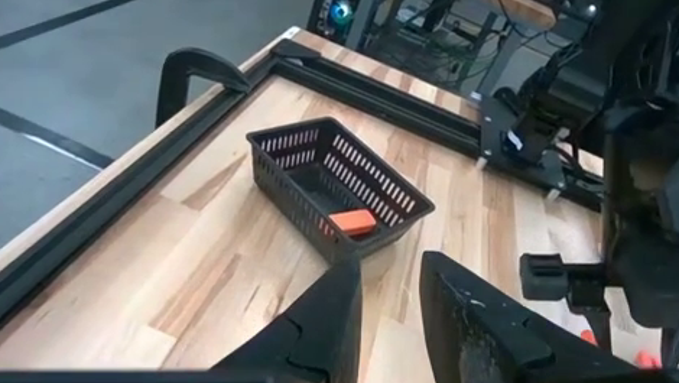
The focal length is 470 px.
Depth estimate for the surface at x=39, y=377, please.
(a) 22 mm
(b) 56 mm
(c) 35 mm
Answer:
(c) 35 mm
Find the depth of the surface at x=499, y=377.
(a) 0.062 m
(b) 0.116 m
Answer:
(a) 0.062 m
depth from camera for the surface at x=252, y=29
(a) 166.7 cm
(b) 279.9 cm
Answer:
(b) 279.9 cm
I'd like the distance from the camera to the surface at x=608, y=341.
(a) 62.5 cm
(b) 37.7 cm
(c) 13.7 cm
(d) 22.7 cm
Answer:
(b) 37.7 cm
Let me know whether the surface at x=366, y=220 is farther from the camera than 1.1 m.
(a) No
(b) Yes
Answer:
(a) No
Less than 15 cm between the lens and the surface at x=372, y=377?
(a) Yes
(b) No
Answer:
(b) No
